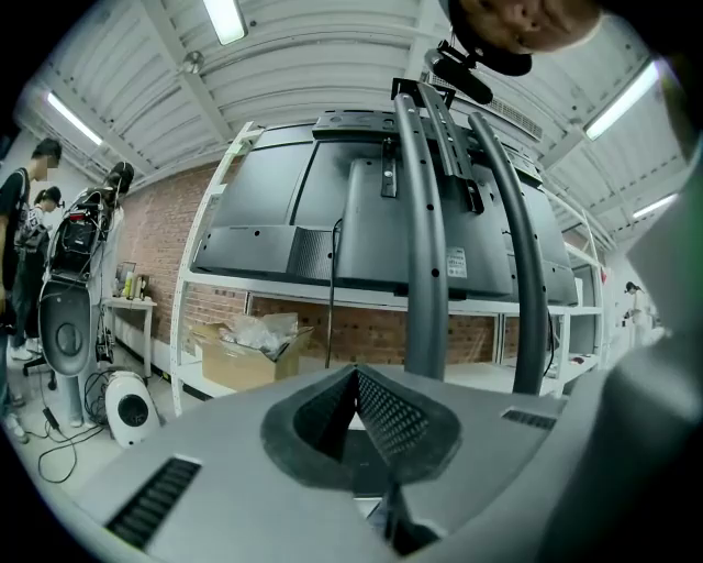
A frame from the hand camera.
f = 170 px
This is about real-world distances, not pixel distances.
Please estimate how far pixel (430, 338) lies from pixel (392, 332). 1023 mm
I need the actual distance from pixel (410, 213) to pixel (482, 322), not the on-screen one. 1405 mm
How far away does pixel (410, 213) sit from the point where this was shot? 212 mm
whats closer to the camera pixel (211, 302) or pixel (499, 277) pixel (499, 277)
Is pixel (392, 332) further back in the scene than pixel (430, 338)? (Y/N) Y
How far off is pixel (482, 322) from whoever took this picture? 1129 mm
